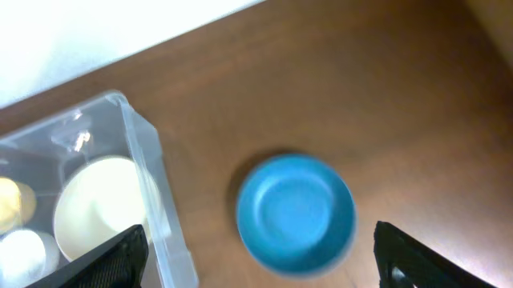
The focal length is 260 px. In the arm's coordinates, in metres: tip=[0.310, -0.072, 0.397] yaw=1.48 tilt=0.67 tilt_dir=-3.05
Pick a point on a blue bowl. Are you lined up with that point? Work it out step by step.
Blue bowl: at (296, 208)
Spot straight below the gripper: (285, 210)
Gap right in the picture: about 0.022 m
Gap up in the picture: about 0.005 m
Picture right, in the arm's axes = (cos(yaw), sin(yaw)) = (cos(1.48), sin(1.48)) = (0.091, 0.996)
Picture up, in the arm's axes = (-sin(yaw), cos(yaw)) = (-0.996, 0.091)
Move = gap right * picture right + gap up * picture up = 0.022 * (0.091, 0.996) + 0.005 * (-0.996, 0.091) = (-0.003, 0.022) m
Goal = tip + move = (0.310, -0.072) + (-0.003, 0.022) = (0.307, -0.050) m
Distance to move = sqrt((-0.003)^2 + 0.022^2) = 0.022 m
Lined up (within 0.02 m)? 0.022 >= 0.02, so no
